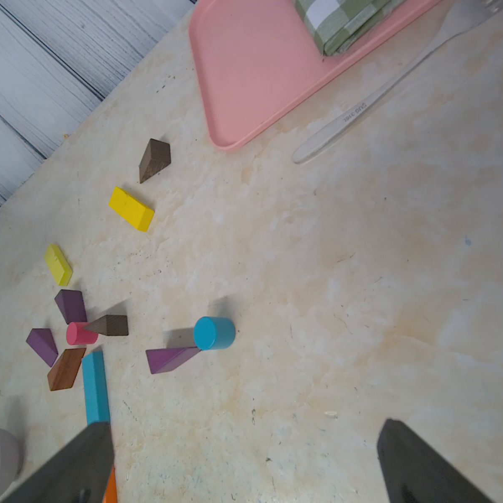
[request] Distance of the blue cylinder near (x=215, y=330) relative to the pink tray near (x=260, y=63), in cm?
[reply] Roughly 26.5 centimeters.
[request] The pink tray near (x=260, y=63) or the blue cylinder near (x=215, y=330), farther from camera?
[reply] The pink tray.
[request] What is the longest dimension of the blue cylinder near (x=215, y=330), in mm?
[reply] Roughly 39 millimeters.
